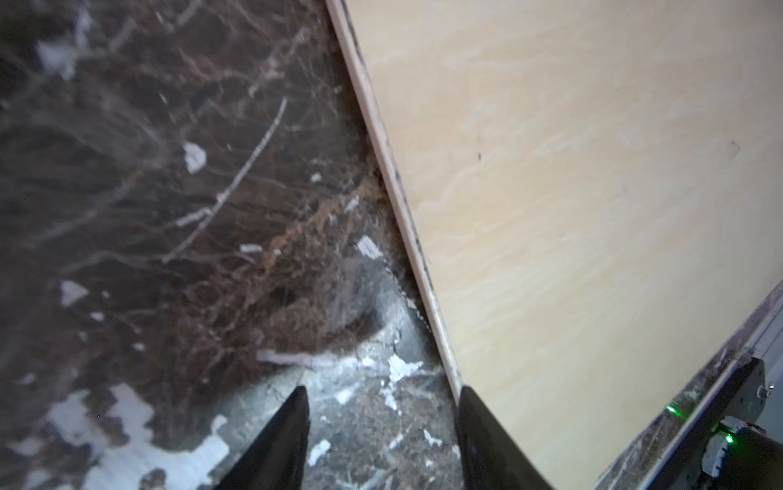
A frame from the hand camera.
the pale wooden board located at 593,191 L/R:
Right
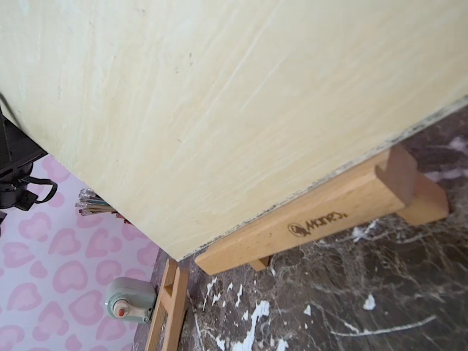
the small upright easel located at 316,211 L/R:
Right
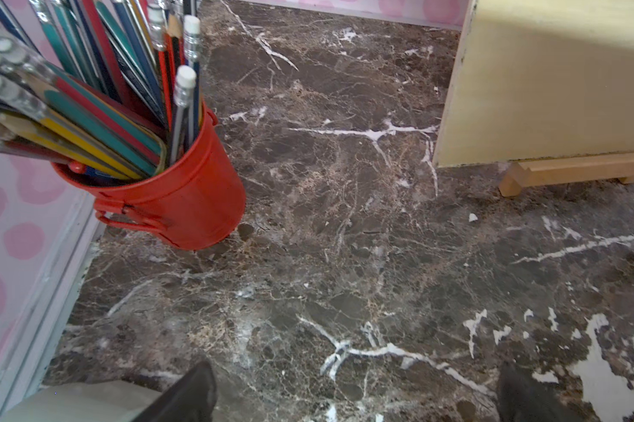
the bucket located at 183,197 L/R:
Left
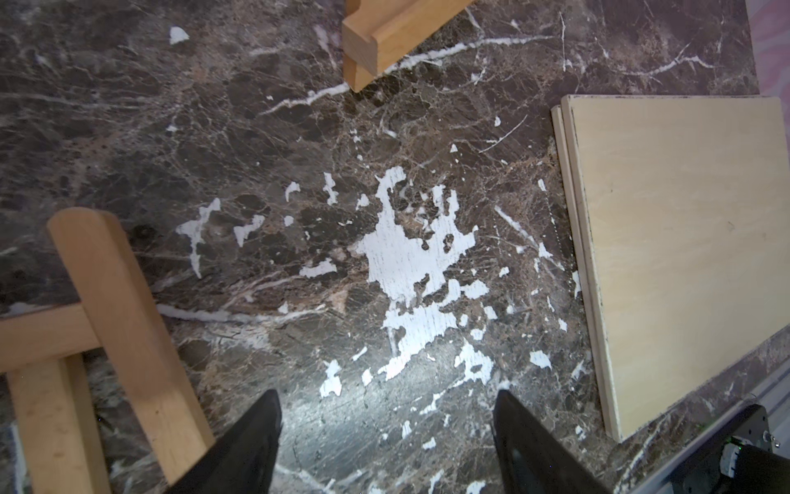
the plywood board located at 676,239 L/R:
Right
